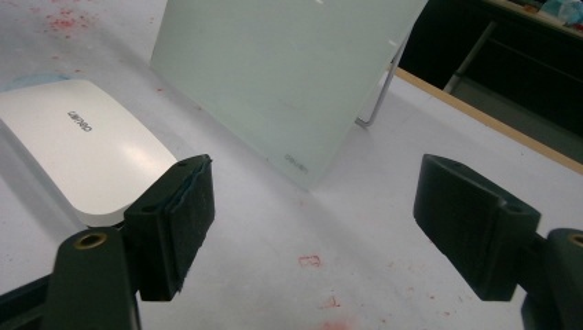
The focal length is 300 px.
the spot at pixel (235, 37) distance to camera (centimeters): 24
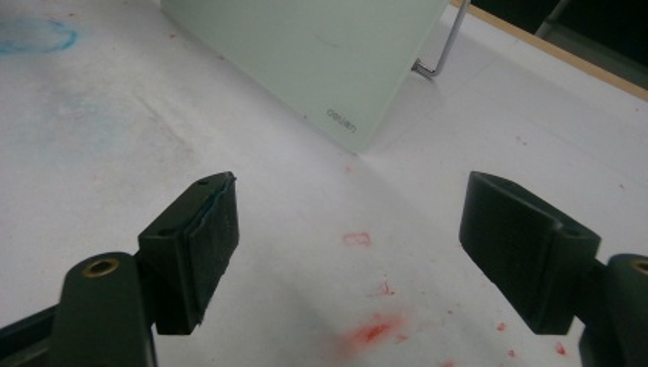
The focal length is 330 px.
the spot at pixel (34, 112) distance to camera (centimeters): 18
